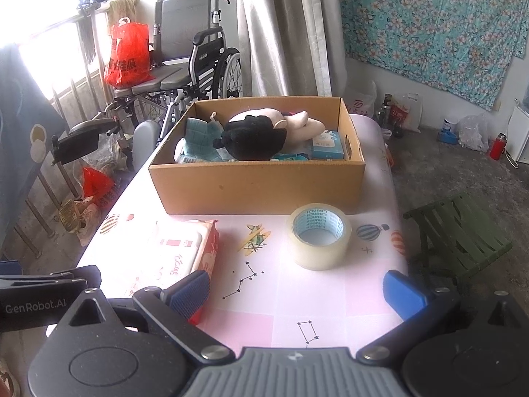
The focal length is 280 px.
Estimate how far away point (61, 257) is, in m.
0.977
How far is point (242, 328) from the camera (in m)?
0.354
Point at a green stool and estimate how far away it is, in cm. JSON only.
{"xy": [462, 233], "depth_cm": 71.9}
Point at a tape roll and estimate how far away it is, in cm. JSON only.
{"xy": [319, 230], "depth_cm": 48.0}
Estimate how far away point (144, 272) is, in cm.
35.8
